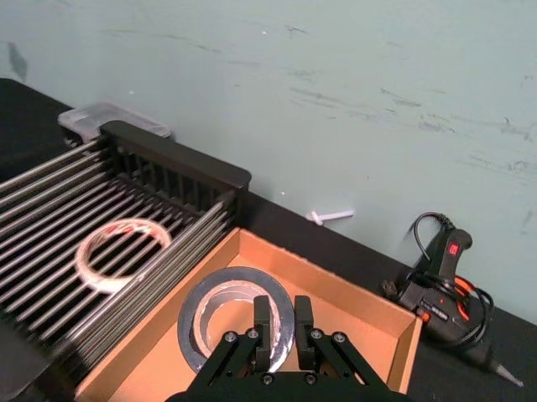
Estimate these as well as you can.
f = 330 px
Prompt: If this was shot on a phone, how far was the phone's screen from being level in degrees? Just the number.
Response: 52

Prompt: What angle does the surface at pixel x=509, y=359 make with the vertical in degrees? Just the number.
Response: 90

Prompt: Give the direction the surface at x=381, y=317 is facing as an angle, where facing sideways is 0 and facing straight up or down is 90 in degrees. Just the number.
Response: 4

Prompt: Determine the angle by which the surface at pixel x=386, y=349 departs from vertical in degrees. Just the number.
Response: 88

